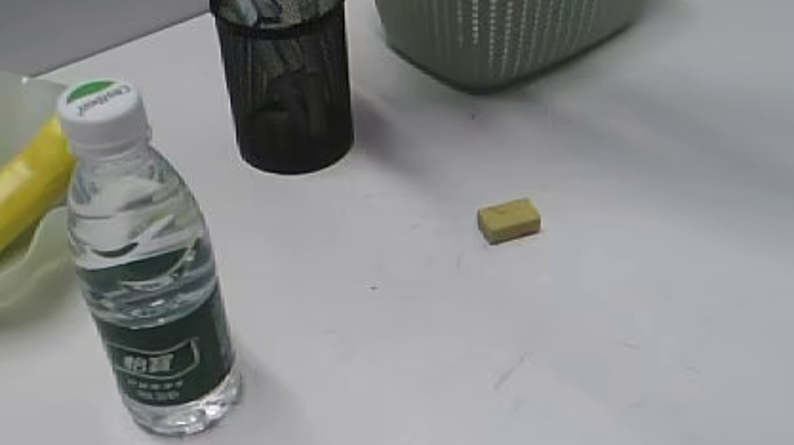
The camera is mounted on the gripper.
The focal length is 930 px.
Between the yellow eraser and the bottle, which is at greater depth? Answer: the yellow eraser
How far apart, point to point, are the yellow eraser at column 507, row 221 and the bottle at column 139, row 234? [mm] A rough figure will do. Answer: 240 mm
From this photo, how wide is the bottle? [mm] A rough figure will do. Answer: 54 mm
